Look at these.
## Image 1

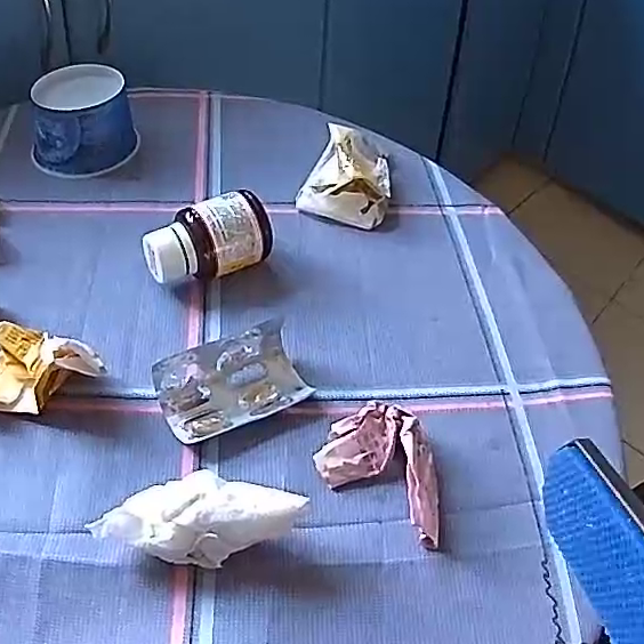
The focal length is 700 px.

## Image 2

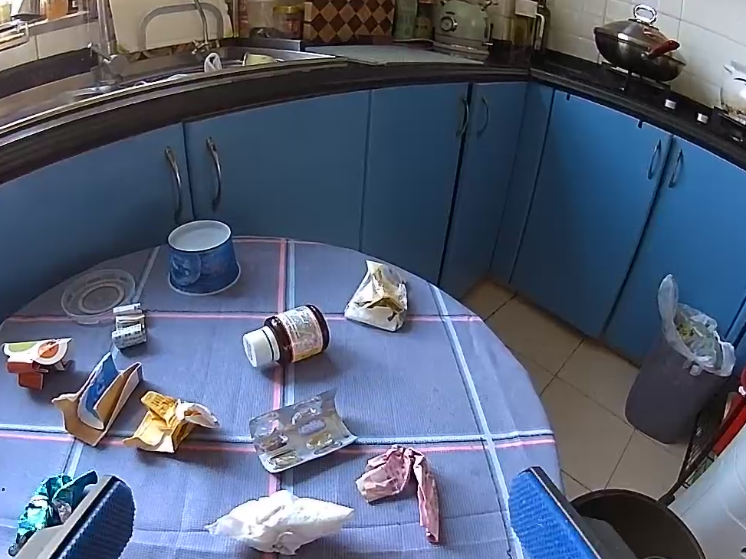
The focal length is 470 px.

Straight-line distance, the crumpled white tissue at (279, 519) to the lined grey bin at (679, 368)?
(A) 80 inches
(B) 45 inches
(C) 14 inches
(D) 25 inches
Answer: (B) 45 inches
